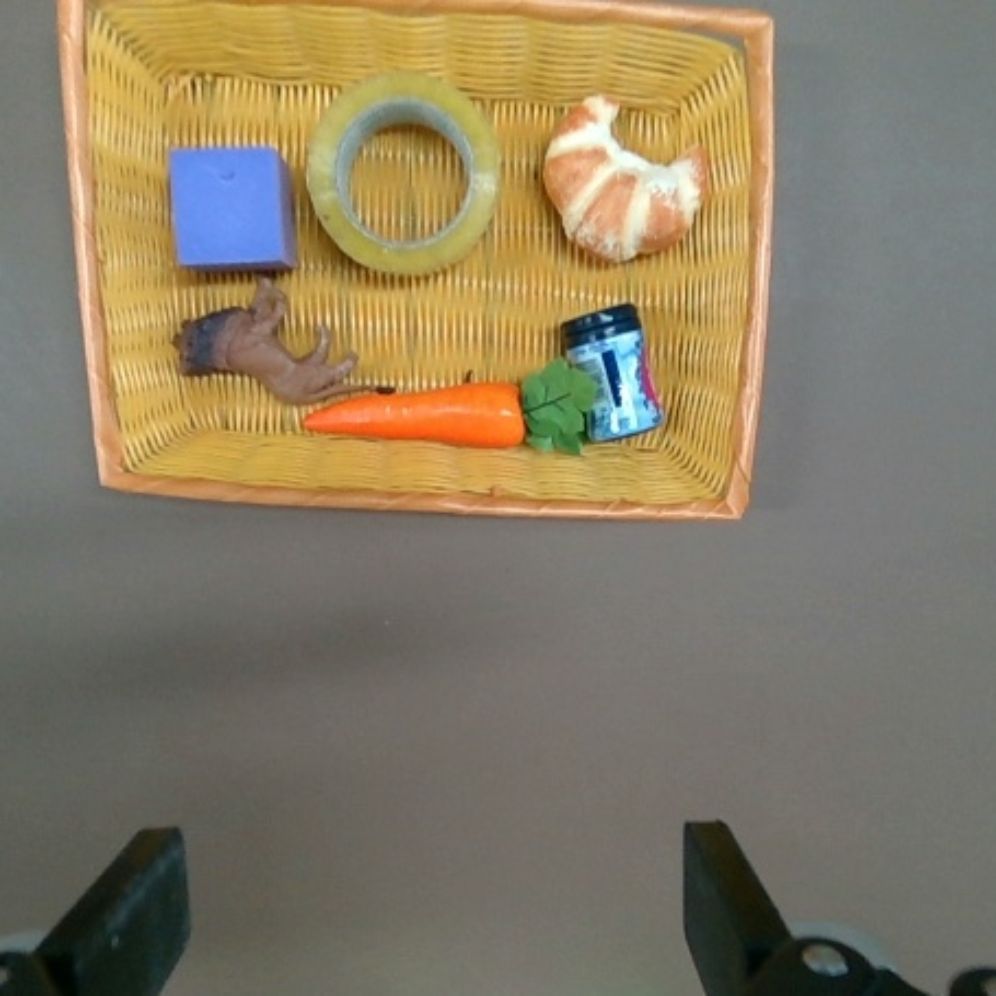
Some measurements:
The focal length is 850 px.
Moving from the tape at (x=388, y=99) to the croissant at (x=627, y=206), does the horizontal pixel coordinate increase?
Options: no | yes
yes
Suppose the croissant at (x=627, y=206) stays put and the tape at (x=388, y=99) is blown toward it. Would the tape at (x=388, y=99) drift to the right in the photo?
Options: yes | no
yes
